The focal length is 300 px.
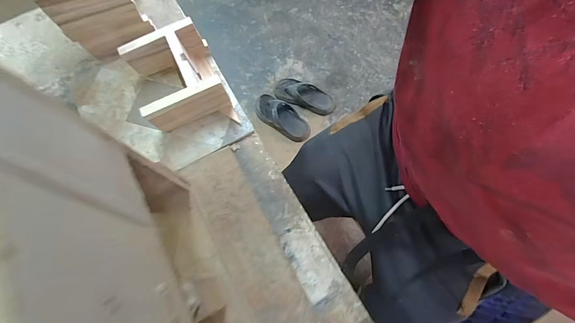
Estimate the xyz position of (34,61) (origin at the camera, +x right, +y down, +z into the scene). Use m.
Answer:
(-0.566, -0.224, 0.661)

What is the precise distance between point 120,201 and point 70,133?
0.068 m

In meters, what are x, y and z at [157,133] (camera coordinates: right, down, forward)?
(-0.265, -0.057, 0.606)

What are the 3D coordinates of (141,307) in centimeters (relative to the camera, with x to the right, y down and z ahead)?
(-10.2, 10.2, 21.2)

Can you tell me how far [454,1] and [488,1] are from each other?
39 mm

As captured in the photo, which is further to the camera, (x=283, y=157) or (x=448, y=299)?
(x=283, y=157)

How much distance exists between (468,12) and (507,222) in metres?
0.166

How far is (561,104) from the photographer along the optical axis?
0.527ft

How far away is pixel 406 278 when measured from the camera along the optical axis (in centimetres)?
53.1

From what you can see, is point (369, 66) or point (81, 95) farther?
point (369, 66)

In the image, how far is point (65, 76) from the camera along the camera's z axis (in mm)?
650

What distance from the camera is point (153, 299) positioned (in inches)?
9.13

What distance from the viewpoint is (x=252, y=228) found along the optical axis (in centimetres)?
55.3

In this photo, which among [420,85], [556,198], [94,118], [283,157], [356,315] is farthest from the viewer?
[283,157]

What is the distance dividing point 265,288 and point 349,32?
1.303 metres

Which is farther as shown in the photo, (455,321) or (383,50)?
(383,50)

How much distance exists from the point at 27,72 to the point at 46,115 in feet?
2.005

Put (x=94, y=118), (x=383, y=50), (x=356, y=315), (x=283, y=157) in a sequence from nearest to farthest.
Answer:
(x=356, y=315) < (x=94, y=118) < (x=283, y=157) < (x=383, y=50)

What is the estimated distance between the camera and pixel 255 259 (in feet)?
1.730

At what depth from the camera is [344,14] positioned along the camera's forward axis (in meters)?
1.469

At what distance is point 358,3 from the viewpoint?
4.885 feet

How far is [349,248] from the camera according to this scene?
1.151m

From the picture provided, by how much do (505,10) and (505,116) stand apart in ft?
0.215
